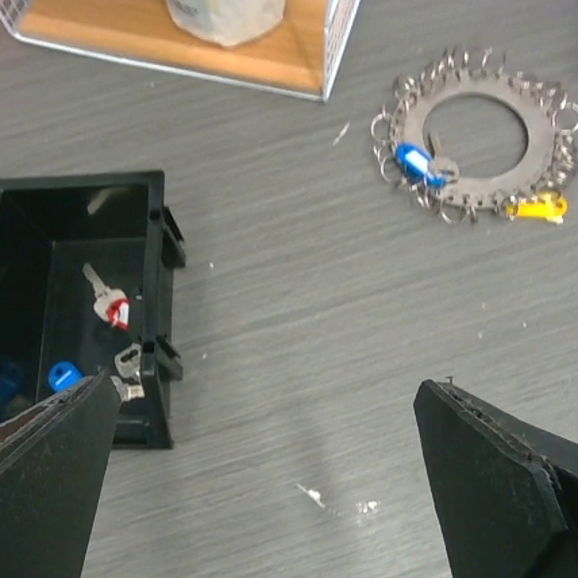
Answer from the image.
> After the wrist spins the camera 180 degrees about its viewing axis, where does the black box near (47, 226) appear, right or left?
right
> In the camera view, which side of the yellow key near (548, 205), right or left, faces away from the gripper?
right
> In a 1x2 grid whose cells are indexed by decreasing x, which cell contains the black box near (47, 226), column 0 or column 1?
column 1
